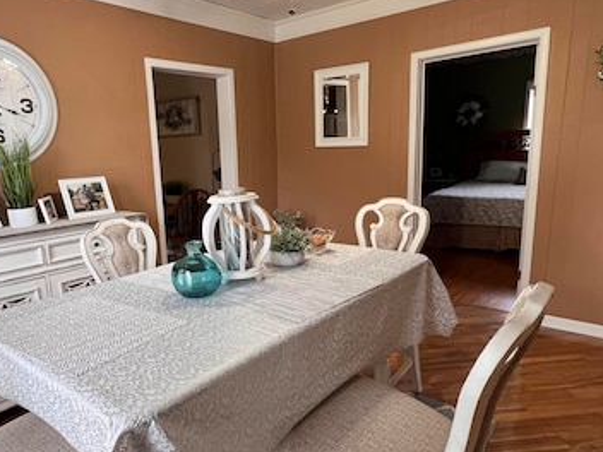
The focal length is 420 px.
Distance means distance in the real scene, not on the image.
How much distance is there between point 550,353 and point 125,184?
304cm

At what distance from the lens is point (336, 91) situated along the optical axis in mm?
3881

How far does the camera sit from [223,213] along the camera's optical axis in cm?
146

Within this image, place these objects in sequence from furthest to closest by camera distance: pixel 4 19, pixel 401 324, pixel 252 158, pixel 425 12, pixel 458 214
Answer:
pixel 458 214
pixel 252 158
pixel 425 12
pixel 4 19
pixel 401 324

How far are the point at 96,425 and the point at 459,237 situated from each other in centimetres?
479

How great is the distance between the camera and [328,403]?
1316 mm

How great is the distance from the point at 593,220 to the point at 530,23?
1352mm

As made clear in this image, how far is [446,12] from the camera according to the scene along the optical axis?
10.7ft

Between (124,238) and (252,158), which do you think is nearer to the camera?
(124,238)

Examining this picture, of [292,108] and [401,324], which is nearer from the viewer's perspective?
[401,324]

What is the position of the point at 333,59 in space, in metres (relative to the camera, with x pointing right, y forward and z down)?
(0.24, 3.81, -1.46)

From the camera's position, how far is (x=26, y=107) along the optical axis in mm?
2324

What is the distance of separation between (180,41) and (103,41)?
66cm

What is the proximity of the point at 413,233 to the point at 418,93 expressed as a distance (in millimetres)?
1532

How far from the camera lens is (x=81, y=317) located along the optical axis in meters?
1.23

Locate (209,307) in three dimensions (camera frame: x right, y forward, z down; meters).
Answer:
(-0.31, 1.32, 0.26)

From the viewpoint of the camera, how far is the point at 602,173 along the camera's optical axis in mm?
2944

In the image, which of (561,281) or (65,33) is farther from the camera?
(561,281)

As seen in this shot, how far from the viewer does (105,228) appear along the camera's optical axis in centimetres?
199

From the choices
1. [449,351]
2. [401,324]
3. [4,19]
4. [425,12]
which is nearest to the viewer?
[401,324]

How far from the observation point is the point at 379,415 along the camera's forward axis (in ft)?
4.13

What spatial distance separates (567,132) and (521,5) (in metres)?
0.89

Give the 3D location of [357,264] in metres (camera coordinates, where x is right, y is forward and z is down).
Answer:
(0.22, 1.84, 0.17)
